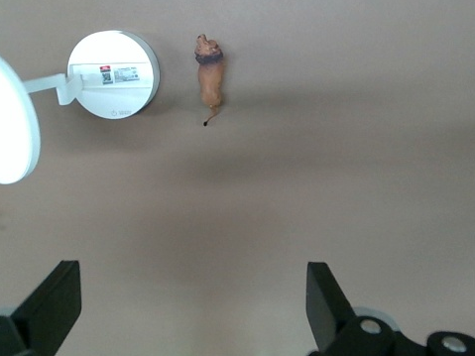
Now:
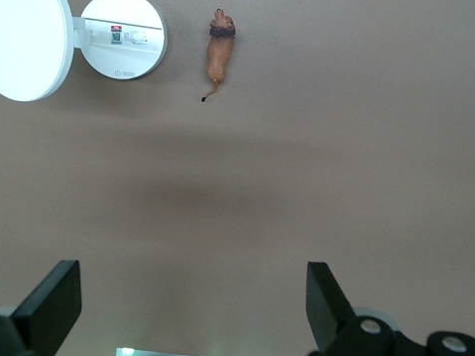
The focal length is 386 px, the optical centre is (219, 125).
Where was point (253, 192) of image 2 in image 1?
[272, 208]
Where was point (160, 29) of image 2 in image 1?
[147, 62]
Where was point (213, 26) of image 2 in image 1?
[198, 54]
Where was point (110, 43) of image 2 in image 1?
[102, 84]
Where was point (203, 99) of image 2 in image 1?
[205, 123]
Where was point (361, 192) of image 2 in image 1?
[387, 194]
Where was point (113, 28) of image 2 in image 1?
[102, 69]
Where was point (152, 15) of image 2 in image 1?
[136, 50]
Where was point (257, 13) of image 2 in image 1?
[245, 26]
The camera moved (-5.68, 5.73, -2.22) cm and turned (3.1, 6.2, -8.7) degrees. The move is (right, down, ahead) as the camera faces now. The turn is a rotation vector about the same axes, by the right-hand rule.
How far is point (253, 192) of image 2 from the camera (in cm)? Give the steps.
Match in image 1: (272, 208)
Lens distortion: small
With the camera's turn undone = (272, 208) rotated by (-3.1, -6.2, 8.7) degrees = (216, 233)
Shift in y = 233 - 192 = 41 px
Pixels from centre = 233 - 125 = 108 px
Depth = (focal length * move down - pixels from centre * move ahead) / shift = (386 * 5.73 - 108 * (-2.22)) / 41 = (2211.78 - (-239.76)) / 41 = 2451.54 / 41 = 59.8 cm
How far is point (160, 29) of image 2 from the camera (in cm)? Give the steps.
Match in image 1: (147, 62)
Lens distortion: small
With the camera's turn undone = (147, 62) rotated by (-3.1, -6.2, 8.7) degrees = (113, 68)
Shift in x = 113 - 160 = -47 px
Pixels from centre = 113 - 219 = -106 px
Depth = (focal length * move right - pixels from centre * move ahead) / shift = (386 * (-5.68) - (-106) * (-2.22)) / (-47) = (-2192.48 - 235.32) / (-47) = -2427.8 / (-47) = 51.7 cm
